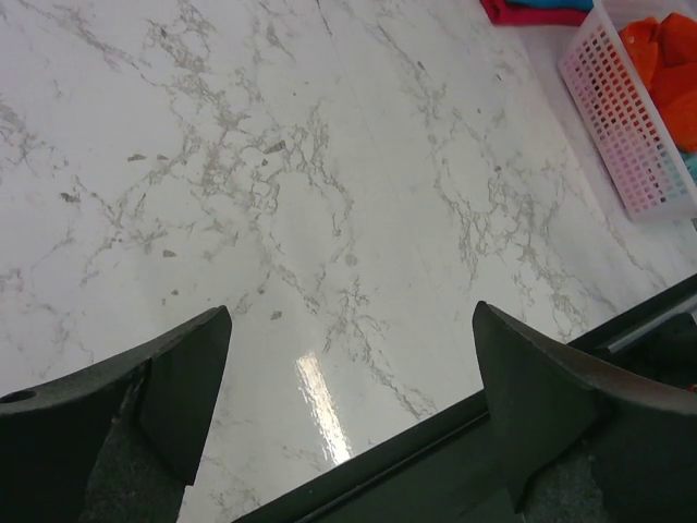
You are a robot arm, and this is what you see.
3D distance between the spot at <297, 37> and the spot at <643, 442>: 50.8 cm.
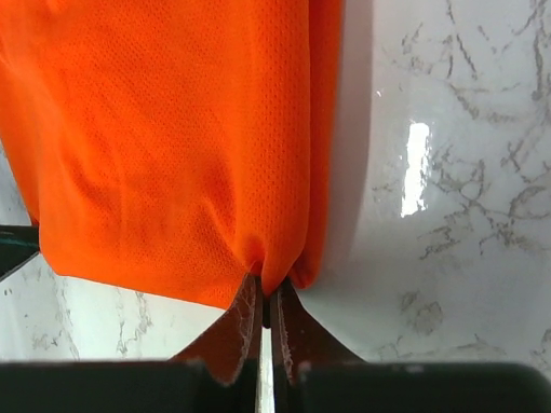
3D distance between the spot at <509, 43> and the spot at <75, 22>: 15.1 cm.
